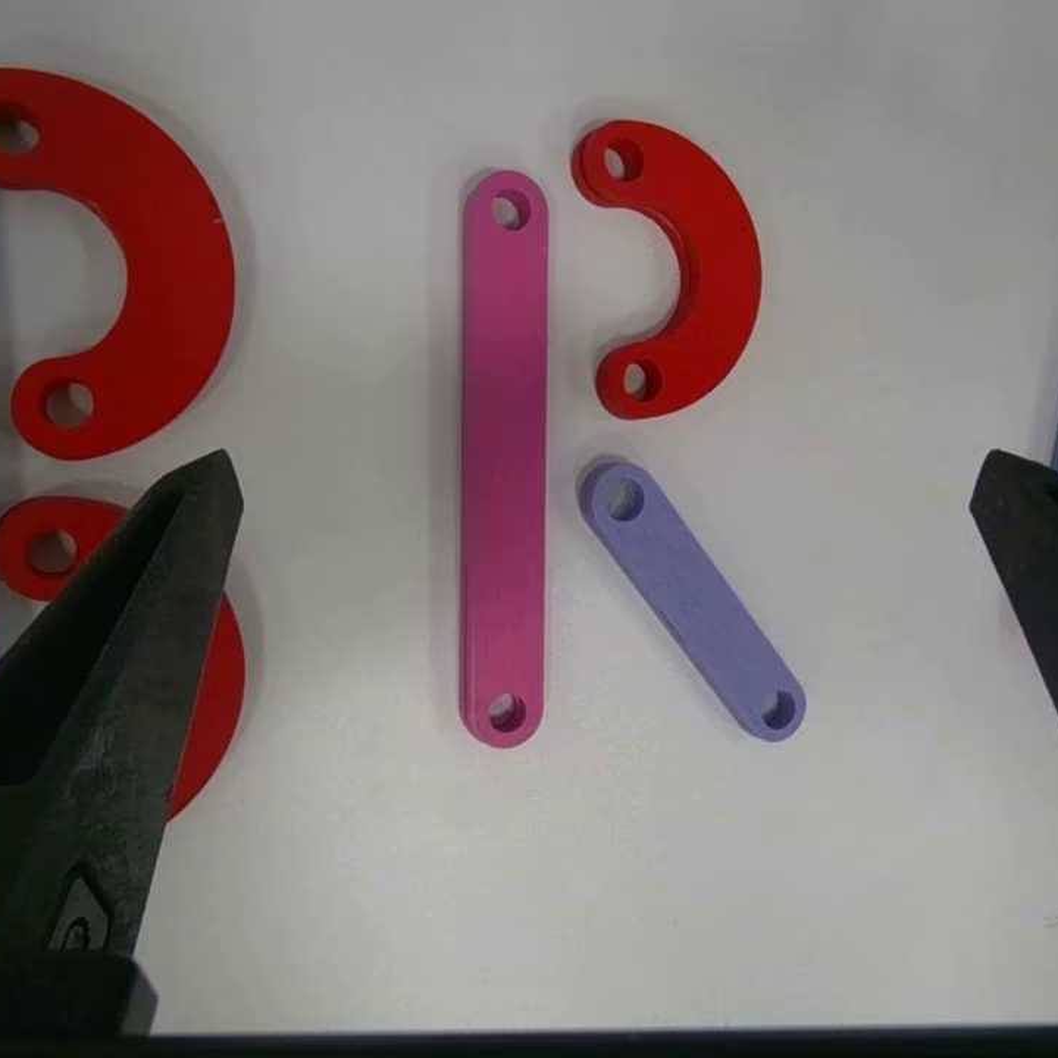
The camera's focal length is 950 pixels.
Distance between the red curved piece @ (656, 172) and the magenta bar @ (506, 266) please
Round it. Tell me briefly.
It's about 2 inches.
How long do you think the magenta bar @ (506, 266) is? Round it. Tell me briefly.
Around 5 inches, longest side.
